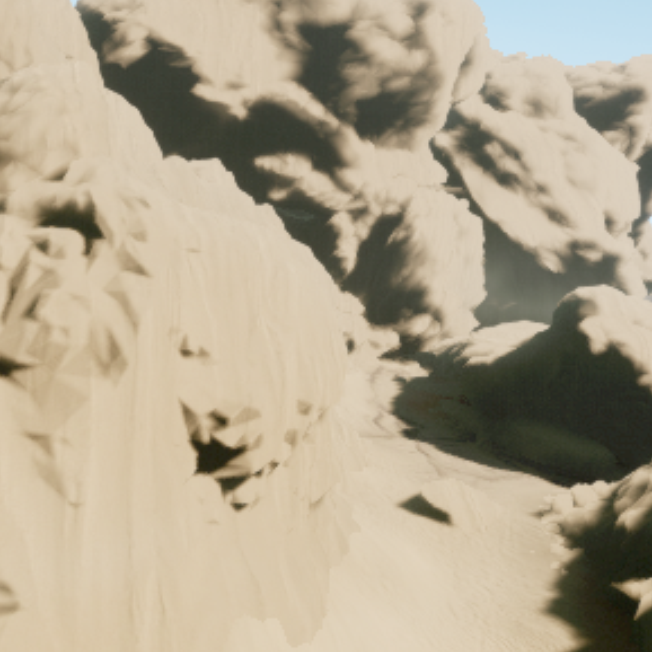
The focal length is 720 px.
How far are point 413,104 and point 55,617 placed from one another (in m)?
65.1

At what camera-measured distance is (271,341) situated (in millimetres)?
20284

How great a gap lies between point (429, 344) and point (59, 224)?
57.2 m

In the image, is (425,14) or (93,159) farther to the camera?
(425,14)

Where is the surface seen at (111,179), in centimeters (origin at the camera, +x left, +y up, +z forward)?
(645, 445, 2139)

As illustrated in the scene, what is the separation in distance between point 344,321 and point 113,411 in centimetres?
4644

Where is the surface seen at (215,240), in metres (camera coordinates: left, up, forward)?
(3.20, 2.51, 20.62)

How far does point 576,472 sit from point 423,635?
81.0ft

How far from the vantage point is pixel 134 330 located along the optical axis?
1698 centimetres

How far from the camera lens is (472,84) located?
256ft

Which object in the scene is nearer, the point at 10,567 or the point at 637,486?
the point at 10,567

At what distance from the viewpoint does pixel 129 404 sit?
1618cm

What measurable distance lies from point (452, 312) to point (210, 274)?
5547cm

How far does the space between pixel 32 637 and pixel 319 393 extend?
985 cm

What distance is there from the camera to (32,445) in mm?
14997

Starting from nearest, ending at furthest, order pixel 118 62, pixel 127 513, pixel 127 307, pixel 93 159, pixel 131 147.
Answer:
pixel 127 513, pixel 127 307, pixel 93 159, pixel 131 147, pixel 118 62

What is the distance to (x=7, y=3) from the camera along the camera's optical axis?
139 feet

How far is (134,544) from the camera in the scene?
15.0 metres

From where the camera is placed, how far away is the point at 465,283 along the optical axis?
77.5 meters

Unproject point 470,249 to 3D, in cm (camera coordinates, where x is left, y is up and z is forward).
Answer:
(-1537, 838, 7697)

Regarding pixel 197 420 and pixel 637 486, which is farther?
pixel 637 486

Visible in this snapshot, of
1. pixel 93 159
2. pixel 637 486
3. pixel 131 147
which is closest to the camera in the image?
pixel 93 159

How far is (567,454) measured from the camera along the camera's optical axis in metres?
43.8
